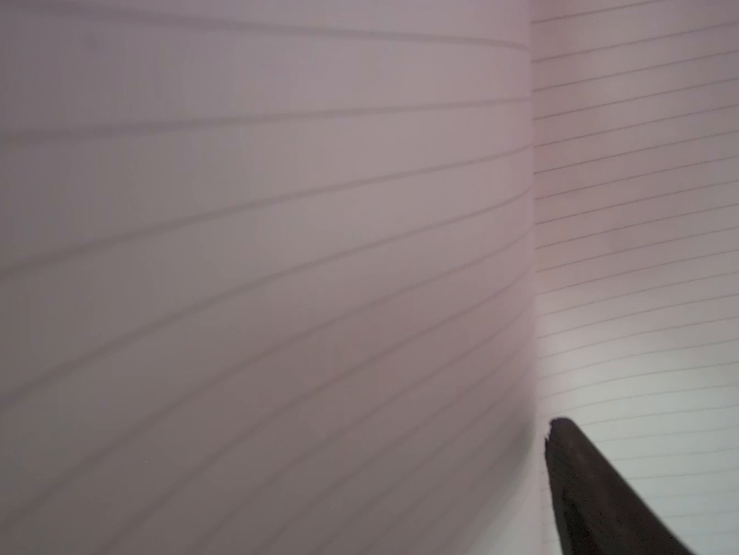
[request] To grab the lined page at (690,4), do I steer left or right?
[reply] right
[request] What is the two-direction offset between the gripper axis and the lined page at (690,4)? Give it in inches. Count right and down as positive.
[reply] (3.1, -3.7)
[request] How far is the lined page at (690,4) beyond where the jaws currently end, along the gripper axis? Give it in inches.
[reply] 2.6
